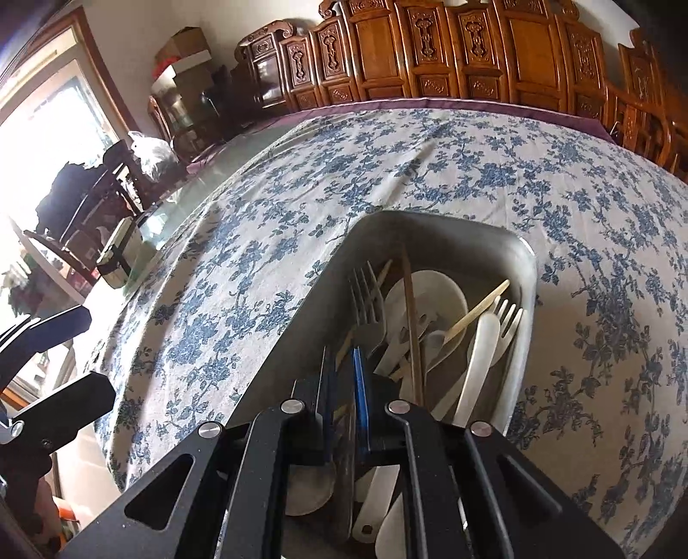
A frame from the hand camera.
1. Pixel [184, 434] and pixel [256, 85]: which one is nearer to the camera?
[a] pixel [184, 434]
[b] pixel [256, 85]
a
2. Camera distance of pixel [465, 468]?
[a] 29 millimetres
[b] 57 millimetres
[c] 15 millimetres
b
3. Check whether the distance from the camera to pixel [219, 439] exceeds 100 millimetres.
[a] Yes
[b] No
b
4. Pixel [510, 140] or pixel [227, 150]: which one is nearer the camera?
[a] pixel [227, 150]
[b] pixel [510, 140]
b
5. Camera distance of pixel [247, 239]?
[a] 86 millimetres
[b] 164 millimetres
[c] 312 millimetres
c
